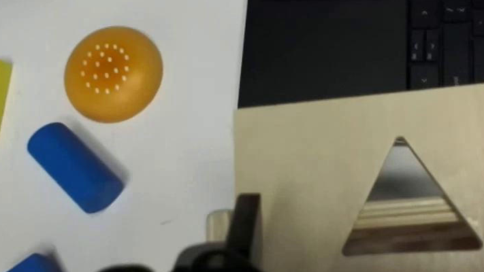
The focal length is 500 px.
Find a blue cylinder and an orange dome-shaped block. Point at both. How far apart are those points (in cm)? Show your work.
Blue cylinder: pixel (79, 172), depth ≈ 31.5 cm
Orange dome-shaped block: pixel (113, 77), depth ≈ 33.8 cm
Gap in the image plane ≈ 6.5 cm
Depth gap = 33.8 - 31.5 = 2.3 cm
Straight-line distance = √(gap in the image plane² + depth gap²) = √(6.5² + 2.3²) = 6.9 cm
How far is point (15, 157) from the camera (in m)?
0.35
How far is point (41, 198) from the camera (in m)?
0.34
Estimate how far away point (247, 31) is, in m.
0.34
